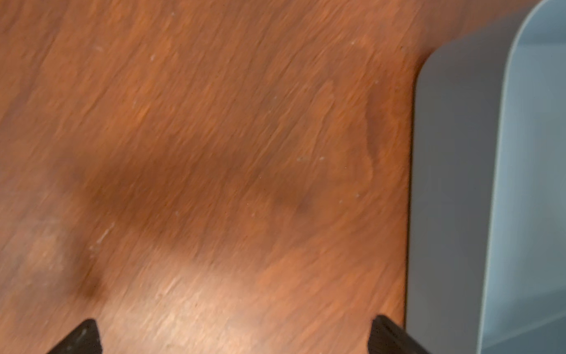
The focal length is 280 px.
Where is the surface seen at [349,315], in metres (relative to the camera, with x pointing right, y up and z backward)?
(0.033, -0.067, -0.154)

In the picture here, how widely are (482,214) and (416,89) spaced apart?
59mm

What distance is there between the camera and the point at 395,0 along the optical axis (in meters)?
0.131

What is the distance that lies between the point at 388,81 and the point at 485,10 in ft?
0.213

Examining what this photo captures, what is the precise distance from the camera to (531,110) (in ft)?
0.577

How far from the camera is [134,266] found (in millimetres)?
104

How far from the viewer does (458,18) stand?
147 mm

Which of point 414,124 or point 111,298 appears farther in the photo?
point 414,124

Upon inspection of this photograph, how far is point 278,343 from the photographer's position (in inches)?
5.51

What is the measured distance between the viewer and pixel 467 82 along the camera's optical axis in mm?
115

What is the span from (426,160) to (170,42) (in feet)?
0.400

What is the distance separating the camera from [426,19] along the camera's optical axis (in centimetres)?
13.9

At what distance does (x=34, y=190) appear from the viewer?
0.279ft

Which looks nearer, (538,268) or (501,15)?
(501,15)

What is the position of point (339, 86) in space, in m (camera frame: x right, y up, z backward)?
(0.024, 0.038, -0.127)

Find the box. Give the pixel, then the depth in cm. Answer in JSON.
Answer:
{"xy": [554, 171], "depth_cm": 19.4}

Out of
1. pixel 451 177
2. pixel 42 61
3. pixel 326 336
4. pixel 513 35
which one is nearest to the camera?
pixel 42 61

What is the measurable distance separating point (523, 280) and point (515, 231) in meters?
0.035
